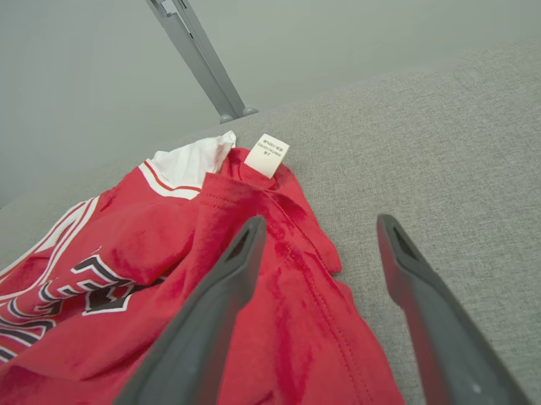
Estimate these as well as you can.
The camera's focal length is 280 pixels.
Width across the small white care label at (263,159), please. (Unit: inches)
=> 1.0 in
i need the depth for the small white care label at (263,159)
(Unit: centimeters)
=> 22.8 cm
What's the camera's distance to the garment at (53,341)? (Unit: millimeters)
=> 175 mm
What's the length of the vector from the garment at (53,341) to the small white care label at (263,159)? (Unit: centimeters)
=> 19.1 cm
